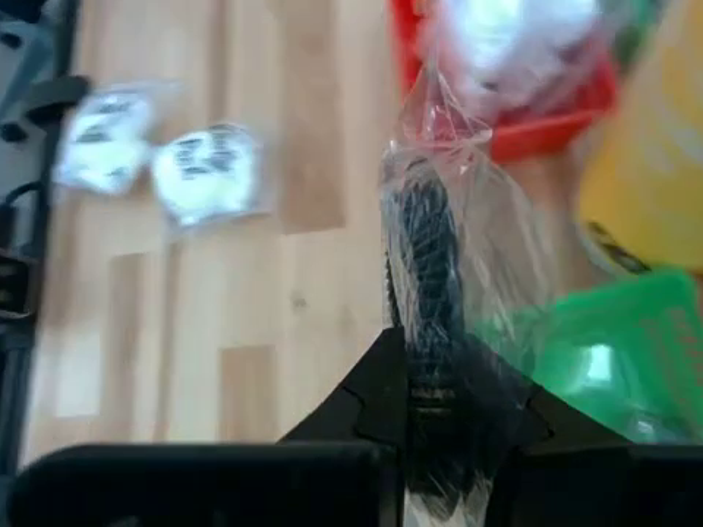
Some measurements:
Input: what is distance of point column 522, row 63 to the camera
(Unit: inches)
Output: 10.7 inches
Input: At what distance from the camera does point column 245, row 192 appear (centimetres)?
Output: 31.7 centimetres
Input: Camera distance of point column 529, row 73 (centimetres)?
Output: 27.7 centimetres
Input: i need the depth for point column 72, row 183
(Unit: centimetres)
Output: 35.9 centimetres
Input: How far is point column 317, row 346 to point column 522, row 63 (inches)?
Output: 8.3 inches
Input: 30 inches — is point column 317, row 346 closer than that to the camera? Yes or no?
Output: yes
